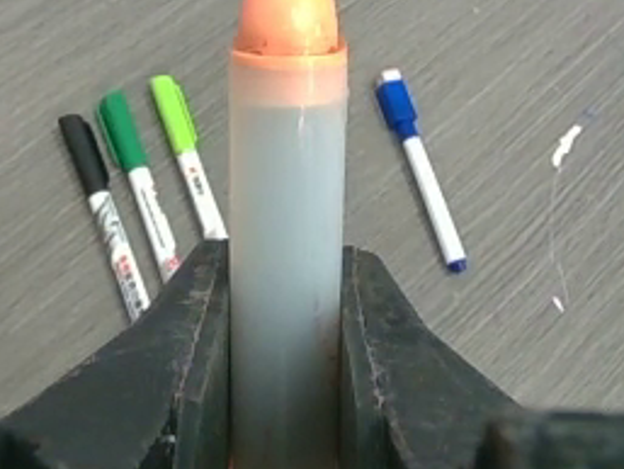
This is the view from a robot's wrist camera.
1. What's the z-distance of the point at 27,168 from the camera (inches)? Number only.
17.1
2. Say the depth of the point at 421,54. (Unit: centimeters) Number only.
51.3
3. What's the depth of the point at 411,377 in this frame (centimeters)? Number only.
9.3
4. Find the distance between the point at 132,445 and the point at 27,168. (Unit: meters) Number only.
0.382
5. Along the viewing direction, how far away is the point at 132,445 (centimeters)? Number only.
7.4
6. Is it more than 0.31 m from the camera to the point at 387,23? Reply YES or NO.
YES
